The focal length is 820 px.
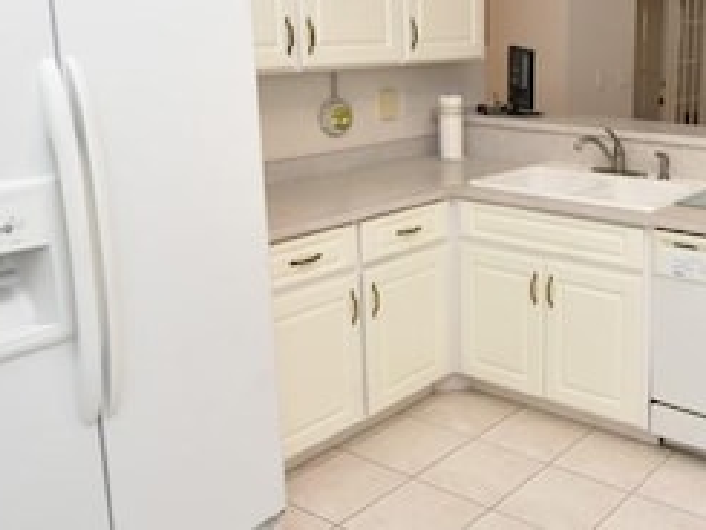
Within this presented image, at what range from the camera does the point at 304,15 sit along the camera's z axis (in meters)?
2.88

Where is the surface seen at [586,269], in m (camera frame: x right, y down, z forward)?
(0.81, 0.02, 2.74)

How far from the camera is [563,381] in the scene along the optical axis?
2943mm

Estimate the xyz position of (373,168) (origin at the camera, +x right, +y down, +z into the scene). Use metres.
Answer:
(0.11, -0.42, 3.56)

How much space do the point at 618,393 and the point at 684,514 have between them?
48cm

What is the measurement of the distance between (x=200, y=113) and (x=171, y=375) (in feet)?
2.07

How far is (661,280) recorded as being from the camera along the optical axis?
8.34 ft

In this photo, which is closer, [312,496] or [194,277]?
[194,277]

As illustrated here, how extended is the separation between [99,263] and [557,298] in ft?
5.07

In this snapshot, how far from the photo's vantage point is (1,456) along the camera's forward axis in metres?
1.95

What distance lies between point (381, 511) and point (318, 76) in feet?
5.52

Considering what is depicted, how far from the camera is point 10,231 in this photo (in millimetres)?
1840

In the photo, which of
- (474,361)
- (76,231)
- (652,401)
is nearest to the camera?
(76,231)

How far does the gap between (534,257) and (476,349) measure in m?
0.50

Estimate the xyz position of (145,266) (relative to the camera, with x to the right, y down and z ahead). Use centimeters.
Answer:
(-44, -1, 206)

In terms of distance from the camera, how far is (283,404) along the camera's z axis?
2758 millimetres

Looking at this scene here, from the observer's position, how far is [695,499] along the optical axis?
2.48 metres

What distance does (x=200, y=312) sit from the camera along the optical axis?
7.17ft

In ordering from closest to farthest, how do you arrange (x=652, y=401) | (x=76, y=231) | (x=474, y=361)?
(x=76, y=231)
(x=652, y=401)
(x=474, y=361)

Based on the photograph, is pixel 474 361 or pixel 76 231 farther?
pixel 474 361

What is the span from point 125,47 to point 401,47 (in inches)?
58.9

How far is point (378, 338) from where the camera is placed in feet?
9.78

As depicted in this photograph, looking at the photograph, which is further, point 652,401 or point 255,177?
point 652,401
